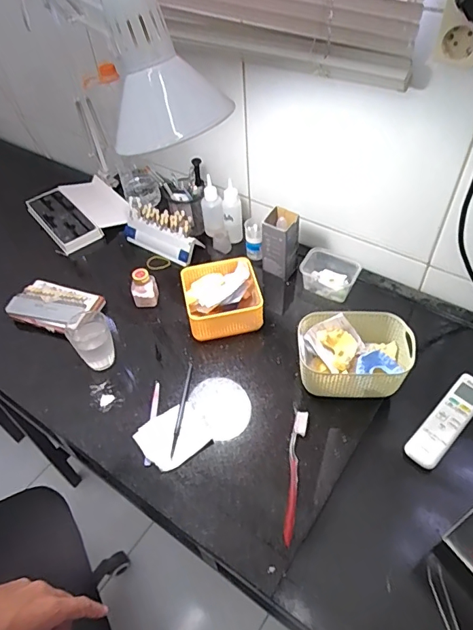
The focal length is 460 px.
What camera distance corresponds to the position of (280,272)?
36.15 inches

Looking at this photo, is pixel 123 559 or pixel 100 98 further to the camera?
pixel 123 559

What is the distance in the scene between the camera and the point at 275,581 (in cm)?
58.2

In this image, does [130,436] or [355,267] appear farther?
[355,267]

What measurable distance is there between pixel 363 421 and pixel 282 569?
0.812 ft

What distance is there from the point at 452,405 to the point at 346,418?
0.551 ft

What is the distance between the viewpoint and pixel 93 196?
115.7 centimetres

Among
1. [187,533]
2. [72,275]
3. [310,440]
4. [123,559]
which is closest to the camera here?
[187,533]

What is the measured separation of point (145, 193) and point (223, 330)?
0.497 meters

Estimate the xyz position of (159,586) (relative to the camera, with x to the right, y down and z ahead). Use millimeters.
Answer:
(-218, 766, 1294)

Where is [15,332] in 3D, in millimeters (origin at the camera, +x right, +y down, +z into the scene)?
(-425, 35, 884)

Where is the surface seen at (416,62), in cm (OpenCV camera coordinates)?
(24.4, -34.1, 62.0)

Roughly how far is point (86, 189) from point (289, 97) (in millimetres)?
582

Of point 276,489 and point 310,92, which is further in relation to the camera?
point 310,92

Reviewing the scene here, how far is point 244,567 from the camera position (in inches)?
23.33

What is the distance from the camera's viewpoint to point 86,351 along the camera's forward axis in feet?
2.440

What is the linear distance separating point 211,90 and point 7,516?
3.316 feet

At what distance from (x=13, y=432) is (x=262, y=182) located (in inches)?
44.47

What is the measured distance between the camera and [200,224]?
3.497 feet

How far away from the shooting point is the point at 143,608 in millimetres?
1273

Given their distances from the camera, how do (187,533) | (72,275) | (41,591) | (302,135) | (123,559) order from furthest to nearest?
(72,275), (123,559), (302,135), (187,533), (41,591)

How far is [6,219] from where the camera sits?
131.0cm

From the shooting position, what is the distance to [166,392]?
768mm
